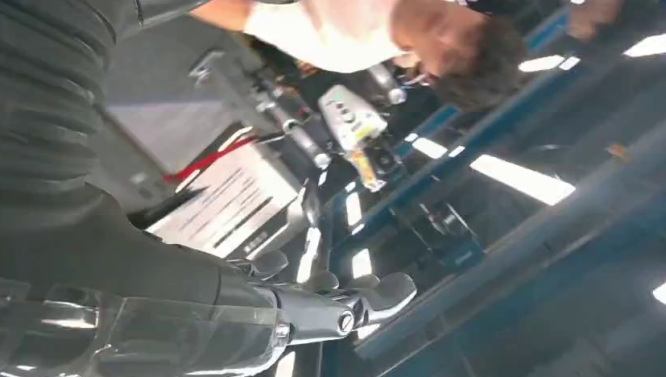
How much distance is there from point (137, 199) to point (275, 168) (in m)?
6.89

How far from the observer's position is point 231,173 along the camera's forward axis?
7983mm

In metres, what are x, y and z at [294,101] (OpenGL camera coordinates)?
(-0.239, 0.543, -2.169)

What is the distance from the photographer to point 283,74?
2.07m

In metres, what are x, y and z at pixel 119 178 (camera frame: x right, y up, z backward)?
(-0.723, 0.034, -1.171)

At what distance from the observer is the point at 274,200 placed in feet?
26.92

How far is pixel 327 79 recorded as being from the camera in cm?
203.5

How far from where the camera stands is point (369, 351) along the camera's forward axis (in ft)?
8.39

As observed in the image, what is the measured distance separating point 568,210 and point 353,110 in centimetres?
166.3

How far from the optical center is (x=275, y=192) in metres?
8.15

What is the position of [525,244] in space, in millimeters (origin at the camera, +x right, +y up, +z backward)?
(1338, -389, -2409)

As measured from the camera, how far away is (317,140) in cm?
218.0

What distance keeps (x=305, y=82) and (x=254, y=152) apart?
236.95 inches

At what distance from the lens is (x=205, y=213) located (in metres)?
8.20

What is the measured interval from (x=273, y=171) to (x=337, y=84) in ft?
20.08

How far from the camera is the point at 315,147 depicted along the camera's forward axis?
2129 mm
